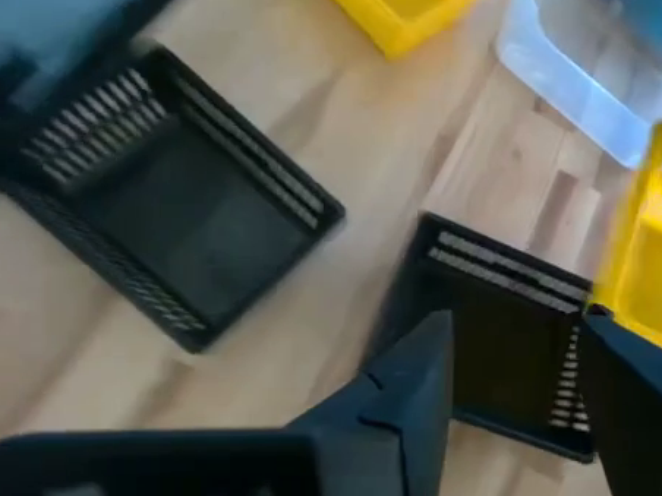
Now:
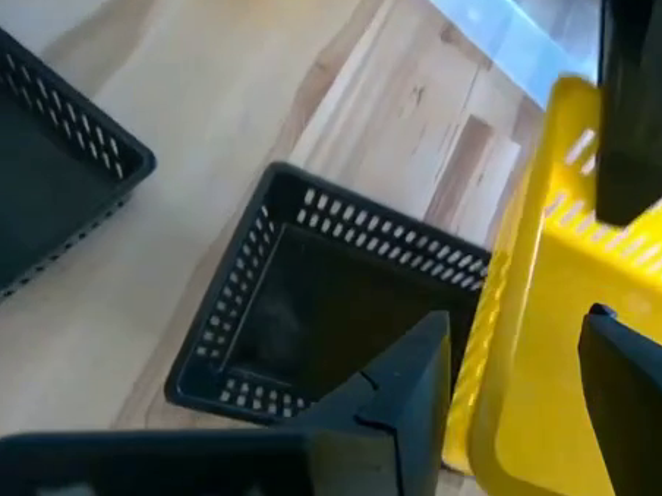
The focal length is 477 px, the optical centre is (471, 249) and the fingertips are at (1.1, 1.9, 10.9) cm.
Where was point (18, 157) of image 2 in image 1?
[245, 212]
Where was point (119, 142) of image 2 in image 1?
[322, 200]
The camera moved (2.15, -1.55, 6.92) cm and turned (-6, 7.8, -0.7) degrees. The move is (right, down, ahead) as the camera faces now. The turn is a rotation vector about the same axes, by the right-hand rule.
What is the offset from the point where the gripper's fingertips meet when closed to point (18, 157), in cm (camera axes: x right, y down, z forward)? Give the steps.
Match in image 1: (245, 212)
Lens distortion: small
With the camera's turn undone = (245, 212) rotated by (6, -7.8, 0.7) degrees = (156, 153)
Disparity in x = 156 - 18 = 138 px
Pixels from centre = 156 - 471 = -315 px
Depth = (focal length * move right - pixels from centre * move ahead) / disparity = (477 * 2.15 - (-315) * 6.92) / 138 = (1025.55 - (-2179.8)) / 138 = 3205.35 / 138 = 23.2 cm
Right of the camera ≈ -22.3 cm
Down from the camera ≈ -4.6 cm
From the fingertips = (right, down, depth) - fingertips = (-22.3, -4.6, 23.2) - (1.1, 1.9, 10.9) = (-23.4, -6.5, 12.3) cm
Between the fingers? no
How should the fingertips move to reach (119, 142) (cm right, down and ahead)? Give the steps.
Match in image 1: (322, 200)
Lens distortion: small
With the camera's turn undone = (322, 200) rotated by (6, -7.8, 0.7) degrees = (245, 142)
Disparity in x = 245 - 119 = 126 px
Pixels from centre = 245 - 471 = -226 px
Depth = (focal length * move right - pixels from centre * move ahead) / disparity = (477 * 2.15 - (-226) * 6.92) / 126 = (1025.55 - (-1563.92)) / 126 = 2589.47 / 126 = 20.6 cm
Right of the camera ≈ -15.4 cm
Down from the camera ≈ -4.7 cm
From the fingertips = (right, down, depth) - fingertips = (-15.4, -4.7, 20.6) - (1.1, 1.9, 10.9) = (-16.5, -6.6, 9.7) cm
Between the fingers? no
